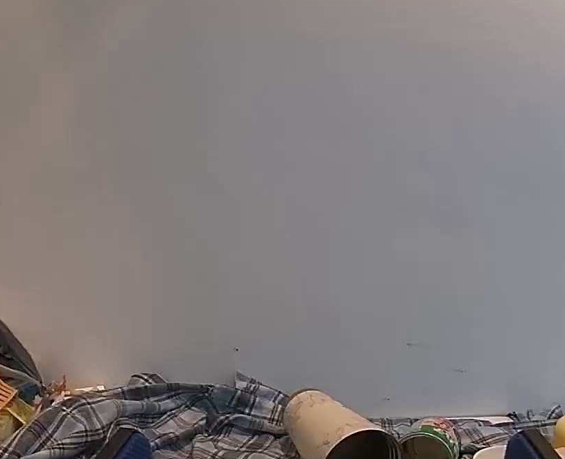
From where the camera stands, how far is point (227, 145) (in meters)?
0.588

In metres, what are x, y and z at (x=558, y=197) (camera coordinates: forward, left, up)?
(0.588, -0.441, 0.070)

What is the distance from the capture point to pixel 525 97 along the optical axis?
0.596 m

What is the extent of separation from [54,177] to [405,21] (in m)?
0.583

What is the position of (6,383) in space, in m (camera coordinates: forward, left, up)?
(0.468, 0.386, -0.186)

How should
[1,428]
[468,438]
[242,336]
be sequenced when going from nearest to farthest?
[1,428]
[468,438]
[242,336]

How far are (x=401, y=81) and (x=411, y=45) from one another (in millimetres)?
69

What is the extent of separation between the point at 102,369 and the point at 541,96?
0.820 meters

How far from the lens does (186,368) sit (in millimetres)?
574

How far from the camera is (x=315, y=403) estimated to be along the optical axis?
1.423 ft

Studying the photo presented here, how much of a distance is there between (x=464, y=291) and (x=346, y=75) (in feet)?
1.185

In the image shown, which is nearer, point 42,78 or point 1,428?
point 1,428

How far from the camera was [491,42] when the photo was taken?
59.9cm

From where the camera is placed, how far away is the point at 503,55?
598mm

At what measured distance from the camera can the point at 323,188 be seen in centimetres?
58.6

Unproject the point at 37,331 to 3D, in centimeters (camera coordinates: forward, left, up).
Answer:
(57.6, 38.8, -13.9)

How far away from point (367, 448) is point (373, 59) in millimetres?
523

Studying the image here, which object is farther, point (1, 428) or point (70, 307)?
point (70, 307)

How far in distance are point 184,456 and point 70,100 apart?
0.535 m

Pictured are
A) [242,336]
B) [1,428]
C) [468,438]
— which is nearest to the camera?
[1,428]

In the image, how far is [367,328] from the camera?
579 mm

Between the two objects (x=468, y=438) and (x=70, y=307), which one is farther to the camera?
(x=70, y=307)

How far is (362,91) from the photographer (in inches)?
23.35
